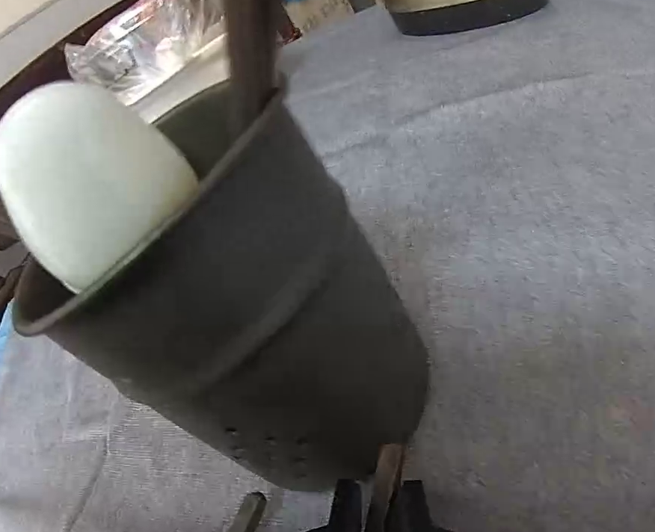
**Question:** Of the surface at (299,261) and the surface at (27,424), which sits deeper in the scene?
**Answer:** The surface at (27,424)

**Question:** For this image, is the camera closer to the white spoon seen at (90,190) or not, when compared with the thin dark chopstick seen at (386,481)? Answer yes or no.
**Answer:** Yes

**Question:** What is the distance between the camera and the surface at (125,493)?
**Answer:** Approx. 157 millimeters

**Question:** The surface at (199,255) — depth?
**Answer:** Approx. 81 millimeters

